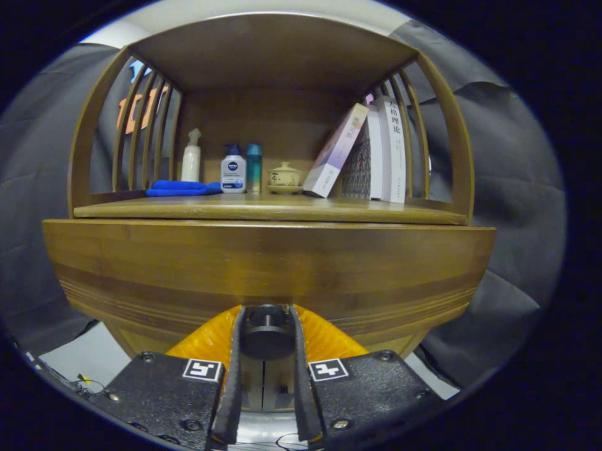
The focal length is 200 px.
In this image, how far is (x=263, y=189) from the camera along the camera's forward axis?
1.610 feet

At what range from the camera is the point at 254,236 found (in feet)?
0.421

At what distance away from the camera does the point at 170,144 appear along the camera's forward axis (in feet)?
1.328

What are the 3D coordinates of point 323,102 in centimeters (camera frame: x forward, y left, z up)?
(46.9, -8.2, 40.0)

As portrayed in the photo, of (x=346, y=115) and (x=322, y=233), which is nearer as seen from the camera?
(x=322, y=233)

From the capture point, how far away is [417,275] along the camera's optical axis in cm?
15.7

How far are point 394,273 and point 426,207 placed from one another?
0.211 metres

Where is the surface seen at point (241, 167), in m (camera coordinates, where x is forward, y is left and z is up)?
(0.443, 0.136, 0.158)

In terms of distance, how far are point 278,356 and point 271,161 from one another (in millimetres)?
486

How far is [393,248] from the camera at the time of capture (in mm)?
145

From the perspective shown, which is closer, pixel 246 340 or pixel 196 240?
pixel 246 340

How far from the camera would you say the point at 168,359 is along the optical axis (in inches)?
2.07

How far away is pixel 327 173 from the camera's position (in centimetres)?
34.4

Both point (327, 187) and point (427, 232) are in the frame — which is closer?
point (427, 232)

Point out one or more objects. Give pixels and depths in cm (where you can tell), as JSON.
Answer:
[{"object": "round dark knob", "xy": [266, 329]}, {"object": "small lidded pot", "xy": [284, 177], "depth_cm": 42.7}, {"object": "white spray bottle", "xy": [190, 156], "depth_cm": 40.8}, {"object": "countertop", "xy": [271, 210]}, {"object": "white lotion bottle", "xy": [233, 169], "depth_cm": 43.6}, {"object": "blue folded cloth", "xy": [180, 188], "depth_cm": 33.6}]

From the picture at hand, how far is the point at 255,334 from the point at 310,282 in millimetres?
62

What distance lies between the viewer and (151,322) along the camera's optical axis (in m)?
0.134

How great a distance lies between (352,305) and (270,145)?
0.467 metres
